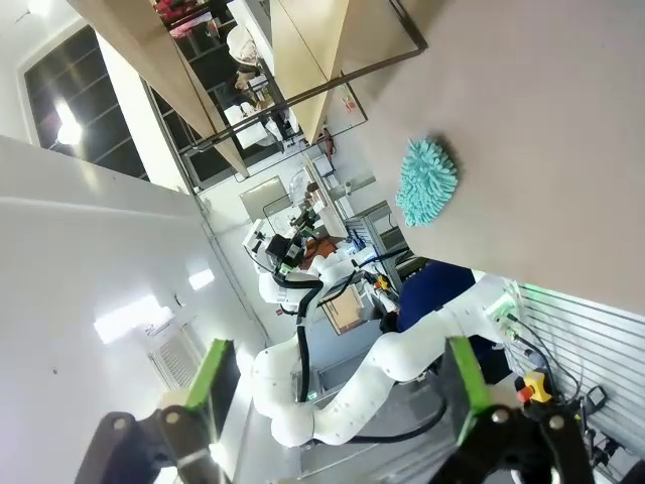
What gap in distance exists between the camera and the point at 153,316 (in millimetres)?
2842

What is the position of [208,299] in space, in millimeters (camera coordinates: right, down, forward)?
(-1329, 585, 4035)

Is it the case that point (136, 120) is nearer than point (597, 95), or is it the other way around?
point (597, 95)

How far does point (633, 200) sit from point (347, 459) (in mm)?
4027

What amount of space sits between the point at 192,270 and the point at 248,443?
2006mm

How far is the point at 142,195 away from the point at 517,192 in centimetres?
380.1

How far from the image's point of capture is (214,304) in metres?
4.14

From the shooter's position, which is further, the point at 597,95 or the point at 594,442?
the point at 594,442

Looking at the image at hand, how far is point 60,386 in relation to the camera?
1.56 meters

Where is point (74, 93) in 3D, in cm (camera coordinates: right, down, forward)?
(-331.0, -206.9, 371.3)

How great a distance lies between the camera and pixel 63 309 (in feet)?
6.09

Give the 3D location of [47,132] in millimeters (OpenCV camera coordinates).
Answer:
(-3674, -1554, 3686)

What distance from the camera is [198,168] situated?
16.832 feet

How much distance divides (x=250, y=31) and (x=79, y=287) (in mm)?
1974

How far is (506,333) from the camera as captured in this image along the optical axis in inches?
34.92

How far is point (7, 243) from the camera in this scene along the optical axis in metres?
1.55

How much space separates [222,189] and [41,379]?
13.112ft

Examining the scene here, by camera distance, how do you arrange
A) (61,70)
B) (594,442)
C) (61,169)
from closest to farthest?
(594,442)
(61,169)
(61,70)

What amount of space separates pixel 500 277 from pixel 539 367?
312mm

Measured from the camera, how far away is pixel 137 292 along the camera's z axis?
9.013 ft

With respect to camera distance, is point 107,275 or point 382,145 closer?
point 382,145

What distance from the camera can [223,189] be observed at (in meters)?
5.12

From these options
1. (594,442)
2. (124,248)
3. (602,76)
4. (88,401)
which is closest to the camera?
(602,76)
